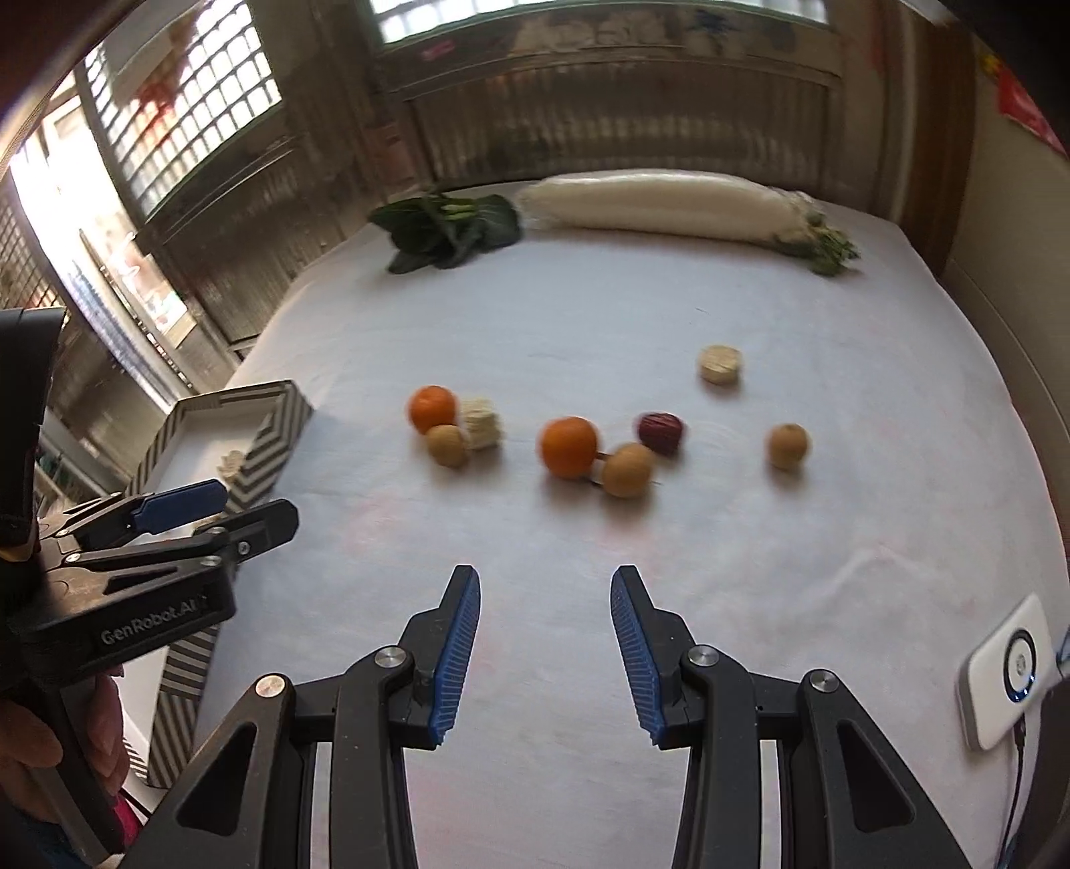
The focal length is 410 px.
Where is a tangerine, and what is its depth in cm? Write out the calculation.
Pixel: (566, 442)
Edge pixels: (568, 417), (568, 478)
Size in pixels = 478 - 417 = 61 px
Actual size ≈ 3.1 cm
Distance = focal length × actual size / size in pixels = 410 × 3.1 / 61 = 20.8 cm
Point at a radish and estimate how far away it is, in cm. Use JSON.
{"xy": [644, 200], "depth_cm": 32.3}
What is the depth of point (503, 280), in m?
0.351
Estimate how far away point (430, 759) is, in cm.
15.2
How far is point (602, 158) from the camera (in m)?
0.460
